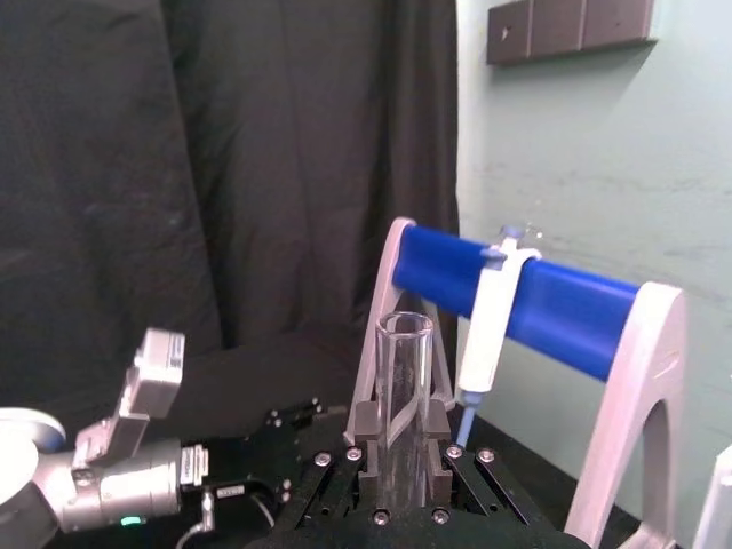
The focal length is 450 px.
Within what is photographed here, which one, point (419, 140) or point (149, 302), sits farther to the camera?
point (419, 140)

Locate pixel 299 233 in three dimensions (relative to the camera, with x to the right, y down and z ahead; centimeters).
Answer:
(-11.8, -7.4, 80.6)

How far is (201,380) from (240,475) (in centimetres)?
37.5

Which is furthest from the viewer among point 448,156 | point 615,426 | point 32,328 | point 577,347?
point 448,156

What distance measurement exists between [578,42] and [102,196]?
2.300 ft

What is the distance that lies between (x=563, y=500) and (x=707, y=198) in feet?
1.39

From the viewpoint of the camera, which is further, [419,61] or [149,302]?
[419,61]

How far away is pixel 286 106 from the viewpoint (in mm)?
725

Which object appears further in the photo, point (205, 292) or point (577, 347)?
point (205, 292)

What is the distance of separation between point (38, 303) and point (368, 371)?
1.566 ft

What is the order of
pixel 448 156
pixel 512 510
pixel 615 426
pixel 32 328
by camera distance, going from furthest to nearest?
1. pixel 448 156
2. pixel 32 328
3. pixel 615 426
4. pixel 512 510

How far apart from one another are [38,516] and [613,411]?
15.44 inches

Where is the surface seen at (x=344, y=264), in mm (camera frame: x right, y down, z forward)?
(-39, -20, 858)

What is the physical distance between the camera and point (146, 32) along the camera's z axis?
58.4 centimetres

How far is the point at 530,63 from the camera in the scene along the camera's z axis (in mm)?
729

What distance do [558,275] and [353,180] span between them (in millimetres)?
530

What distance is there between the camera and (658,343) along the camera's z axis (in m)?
0.28

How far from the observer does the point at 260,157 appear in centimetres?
73.2

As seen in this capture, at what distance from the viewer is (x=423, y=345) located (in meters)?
0.14

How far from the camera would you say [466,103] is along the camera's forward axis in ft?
2.80

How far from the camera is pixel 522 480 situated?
50.4cm

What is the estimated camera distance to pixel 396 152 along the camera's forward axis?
2.690 ft

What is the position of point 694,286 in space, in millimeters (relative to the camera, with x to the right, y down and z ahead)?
(456, 16, 617)
